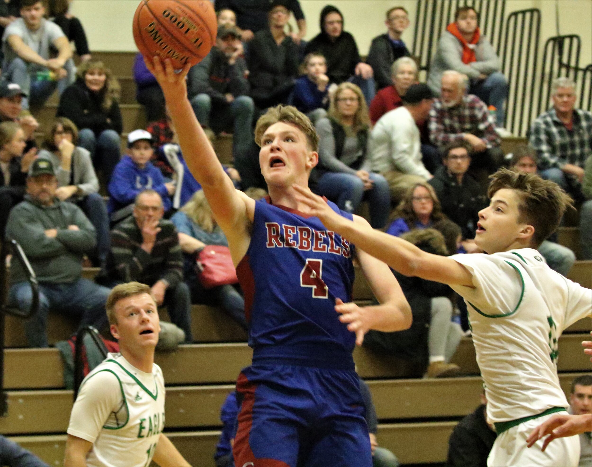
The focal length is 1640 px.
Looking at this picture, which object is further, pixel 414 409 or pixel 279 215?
pixel 414 409

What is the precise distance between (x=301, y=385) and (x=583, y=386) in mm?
5357

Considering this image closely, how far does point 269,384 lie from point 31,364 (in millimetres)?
6568

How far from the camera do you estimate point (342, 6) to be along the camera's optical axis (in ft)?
74.4

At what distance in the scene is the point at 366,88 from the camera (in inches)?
718

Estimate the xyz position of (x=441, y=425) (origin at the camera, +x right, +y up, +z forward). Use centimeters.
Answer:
(114, -151, 1293)

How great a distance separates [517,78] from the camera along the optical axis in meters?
22.2

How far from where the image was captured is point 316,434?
5.94 meters

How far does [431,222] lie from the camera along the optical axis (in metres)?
14.2

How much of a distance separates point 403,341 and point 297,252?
22.8 ft

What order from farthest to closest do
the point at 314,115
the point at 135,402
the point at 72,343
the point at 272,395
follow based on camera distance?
1. the point at 314,115
2. the point at 72,343
3. the point at 135,402
4. the point at 272,395

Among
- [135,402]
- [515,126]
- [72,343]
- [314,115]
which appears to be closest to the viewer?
[135,402]

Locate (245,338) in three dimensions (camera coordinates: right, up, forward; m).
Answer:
(-0.43, -0.89, 13.87)

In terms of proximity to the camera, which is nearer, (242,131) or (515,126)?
(242,131)

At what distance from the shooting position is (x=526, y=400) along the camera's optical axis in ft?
21.1

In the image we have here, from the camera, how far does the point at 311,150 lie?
22.3 ft

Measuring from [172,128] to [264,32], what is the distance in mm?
2303

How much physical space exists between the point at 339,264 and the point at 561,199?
1.04 meters

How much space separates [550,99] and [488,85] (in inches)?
137

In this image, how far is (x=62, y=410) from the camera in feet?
39.3

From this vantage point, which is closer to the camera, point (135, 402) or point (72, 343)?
point (135, 402)

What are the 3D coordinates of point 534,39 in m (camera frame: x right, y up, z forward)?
(3.28, 2.68, 22.65)

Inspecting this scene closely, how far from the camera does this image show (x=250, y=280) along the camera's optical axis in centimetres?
626
